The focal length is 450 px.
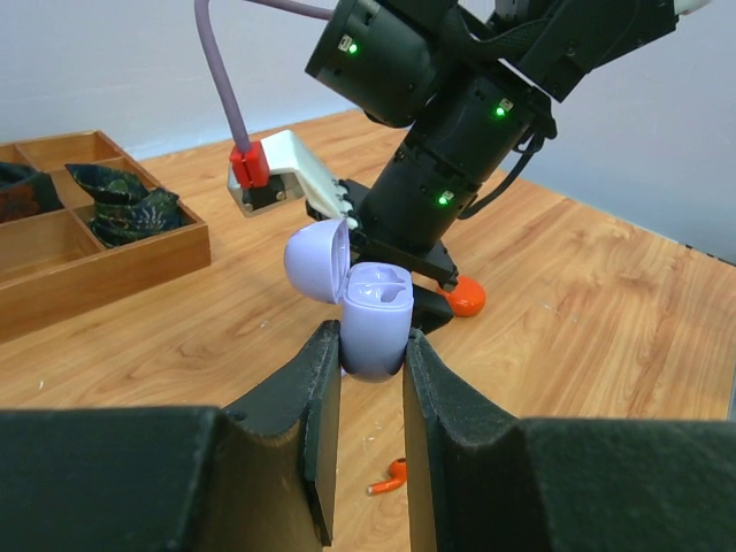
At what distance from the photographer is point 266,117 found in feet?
2.549

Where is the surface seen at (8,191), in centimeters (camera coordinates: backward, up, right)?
(-37.1, 7.4, -30.6)

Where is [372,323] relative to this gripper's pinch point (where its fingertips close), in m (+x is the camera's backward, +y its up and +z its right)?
(0.029, 0.007, 0.000)

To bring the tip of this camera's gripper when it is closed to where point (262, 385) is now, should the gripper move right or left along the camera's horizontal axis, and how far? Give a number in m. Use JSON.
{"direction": "left", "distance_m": 0.022}

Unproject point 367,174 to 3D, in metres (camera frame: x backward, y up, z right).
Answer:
(-0.670, 0.158, -0.012)

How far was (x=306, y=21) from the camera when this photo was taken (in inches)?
29.34

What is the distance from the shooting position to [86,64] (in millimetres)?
531

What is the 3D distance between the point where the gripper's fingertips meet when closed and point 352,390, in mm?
215

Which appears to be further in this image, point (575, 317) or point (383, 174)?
point (575, 317)

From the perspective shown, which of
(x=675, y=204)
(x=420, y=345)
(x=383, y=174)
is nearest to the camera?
(x=420, y=345)

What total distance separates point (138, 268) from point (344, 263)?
1.052 feet

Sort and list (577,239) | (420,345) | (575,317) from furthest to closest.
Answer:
1. (577,239)
2. (575,317)
3. (420,345)

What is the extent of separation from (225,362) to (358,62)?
246mm

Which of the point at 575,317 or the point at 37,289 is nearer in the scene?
the point at 37,289

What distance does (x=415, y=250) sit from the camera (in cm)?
28.1

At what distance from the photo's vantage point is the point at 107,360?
342 millimetres

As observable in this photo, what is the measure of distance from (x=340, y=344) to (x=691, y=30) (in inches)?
28.92

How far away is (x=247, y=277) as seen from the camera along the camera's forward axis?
17.42 inches

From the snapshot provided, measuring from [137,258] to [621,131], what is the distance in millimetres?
707

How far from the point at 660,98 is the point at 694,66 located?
53mm

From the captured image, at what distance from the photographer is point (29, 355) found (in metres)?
0.335

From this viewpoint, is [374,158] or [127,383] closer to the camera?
[127,383]

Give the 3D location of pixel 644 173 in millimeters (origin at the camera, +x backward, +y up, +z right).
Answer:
(-706, 170, 427)

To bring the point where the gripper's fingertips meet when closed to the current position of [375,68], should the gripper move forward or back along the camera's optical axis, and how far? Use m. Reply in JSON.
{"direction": "forward", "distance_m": 0.074}

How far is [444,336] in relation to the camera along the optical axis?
416 millimetres

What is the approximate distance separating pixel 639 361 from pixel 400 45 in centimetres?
37.1

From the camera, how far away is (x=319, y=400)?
0.282 feet
